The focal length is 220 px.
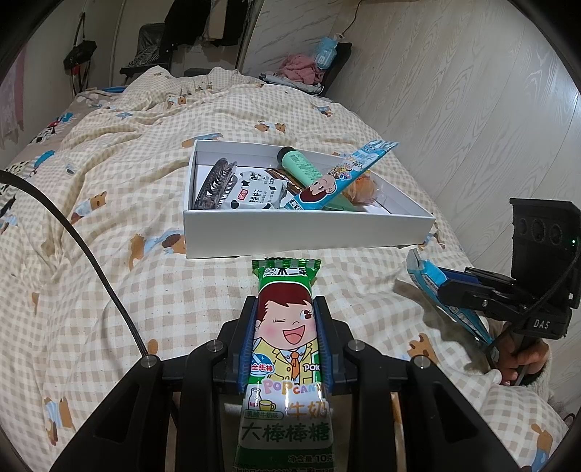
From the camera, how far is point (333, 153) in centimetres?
42.0

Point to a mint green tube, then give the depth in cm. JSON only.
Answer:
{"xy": [300, 167], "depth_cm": 26.2}

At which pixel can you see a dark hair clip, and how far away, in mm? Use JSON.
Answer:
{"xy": [214, 183], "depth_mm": 185}

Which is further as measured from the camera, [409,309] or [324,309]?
[409,309]

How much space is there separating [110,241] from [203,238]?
0.119 metres

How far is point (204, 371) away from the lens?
0.214 ft

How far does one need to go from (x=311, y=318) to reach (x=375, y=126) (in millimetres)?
1260

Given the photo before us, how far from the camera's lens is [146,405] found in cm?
4.4

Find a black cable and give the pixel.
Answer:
(85, 248)

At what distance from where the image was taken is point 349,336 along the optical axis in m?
0.087

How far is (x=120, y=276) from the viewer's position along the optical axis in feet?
0.480

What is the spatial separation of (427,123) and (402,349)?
100.3cm

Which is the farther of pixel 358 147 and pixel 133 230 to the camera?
pixel 358 147

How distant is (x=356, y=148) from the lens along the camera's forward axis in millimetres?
469

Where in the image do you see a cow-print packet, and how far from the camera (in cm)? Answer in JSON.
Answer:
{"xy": [254, 194], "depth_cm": 20.4}

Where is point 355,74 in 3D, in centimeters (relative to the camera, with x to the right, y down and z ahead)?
(47.9, -118.1, 112.6)

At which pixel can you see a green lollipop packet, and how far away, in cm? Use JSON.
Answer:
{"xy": [287, 349], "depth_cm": 9.1}

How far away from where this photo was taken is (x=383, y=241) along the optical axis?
0.210 metres

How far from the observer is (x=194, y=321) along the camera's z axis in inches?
4.69

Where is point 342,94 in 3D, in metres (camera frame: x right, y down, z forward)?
(0.410, -1.099, 1.290)

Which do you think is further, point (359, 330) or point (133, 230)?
point (133, 230)

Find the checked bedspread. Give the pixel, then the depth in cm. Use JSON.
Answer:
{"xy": [109, 174], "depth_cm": 24.8}
